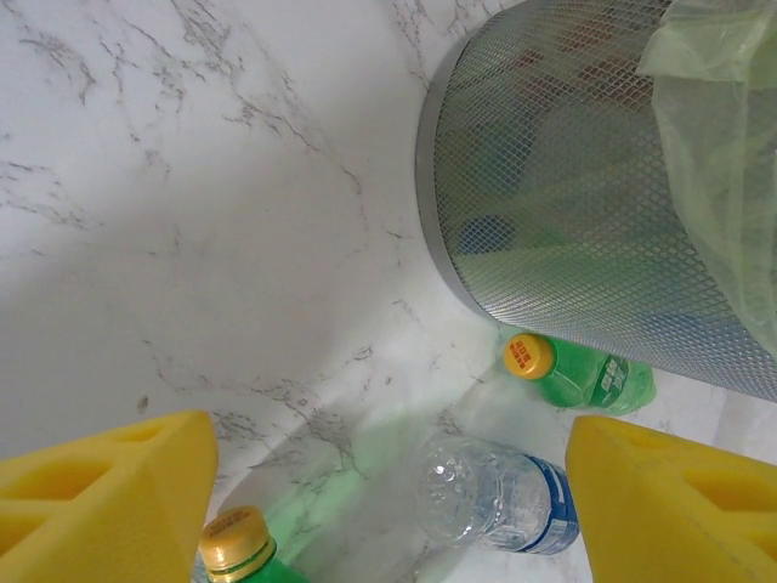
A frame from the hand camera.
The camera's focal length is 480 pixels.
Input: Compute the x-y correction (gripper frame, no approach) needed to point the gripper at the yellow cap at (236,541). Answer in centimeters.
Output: Left by 6.9 cm; down by 12.8 cm
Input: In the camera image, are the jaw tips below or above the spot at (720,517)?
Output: Above
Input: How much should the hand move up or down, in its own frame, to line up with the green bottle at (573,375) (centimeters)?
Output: Down by 14.1 cm
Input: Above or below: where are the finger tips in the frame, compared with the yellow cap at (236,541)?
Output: Above
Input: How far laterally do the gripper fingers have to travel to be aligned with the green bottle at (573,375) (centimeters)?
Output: Right by 12.5 cm
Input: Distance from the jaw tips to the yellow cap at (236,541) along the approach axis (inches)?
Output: 2.3 in
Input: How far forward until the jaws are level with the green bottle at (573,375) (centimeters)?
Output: 19.0 cm
